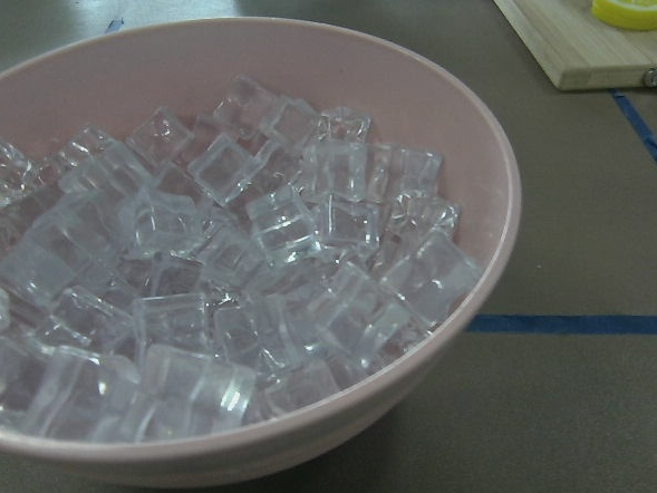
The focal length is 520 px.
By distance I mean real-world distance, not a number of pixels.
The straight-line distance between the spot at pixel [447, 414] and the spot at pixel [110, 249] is 14cm.
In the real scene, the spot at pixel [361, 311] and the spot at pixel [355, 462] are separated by 7cm, point to point.
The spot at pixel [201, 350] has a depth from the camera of 16cm.
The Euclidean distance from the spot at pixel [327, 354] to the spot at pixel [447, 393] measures 8cm.
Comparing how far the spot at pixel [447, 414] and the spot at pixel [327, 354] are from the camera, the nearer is the spot at pixel [327, 354].
